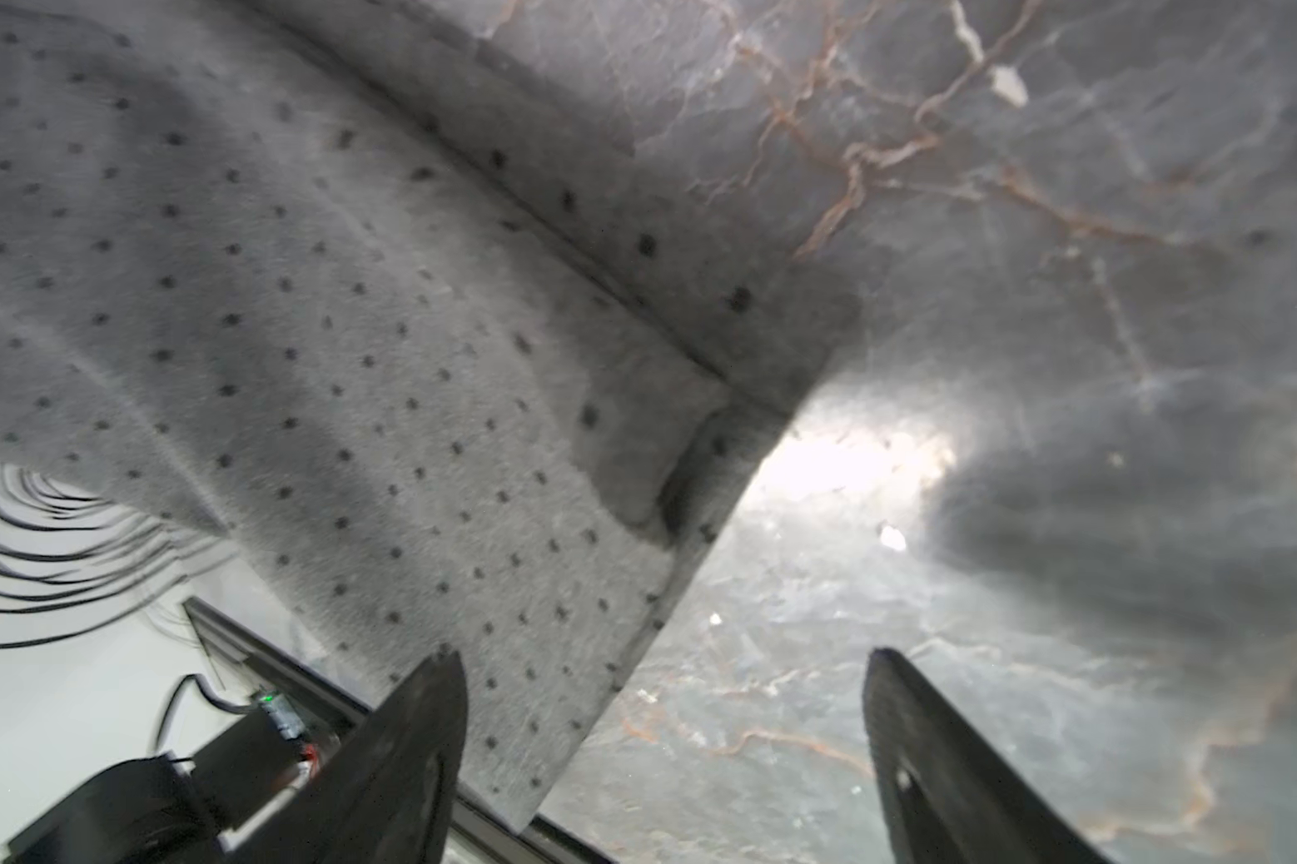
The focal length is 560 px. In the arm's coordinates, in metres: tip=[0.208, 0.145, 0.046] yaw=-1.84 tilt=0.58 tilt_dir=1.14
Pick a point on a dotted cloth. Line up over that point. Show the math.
Dotted cloth: at (215, 304)
Where the gripper would land: (771, 536)
Error right in the image: about -0.173 m
Error up in the image: about 0.033 m
Image right, in the arm's axes = (cos(yaw), sin(yaw)) = (cos(-1.84), sin(-1.84)) = (-0.266, -0.964)
Image up, in the arm's axes = (-sin(yaw), cos(yaw)) = (0.964, -0.266)
Move = error right * image right + error up * image up = -0.173 * (-0.266, -0.964) + 0.033 * (0.964, -0.266) = (0.078, 0.158) m
New position = tip + move = (0.208, 0.145) + (0.078, 0.158) = (0.286, 0.303) m
Distance to move = sqrt(0.078^2 + 0.158^2) = 0.176 m
Lined up to begin with (within 0.02 m)? 0.176 >= 0.02, so no
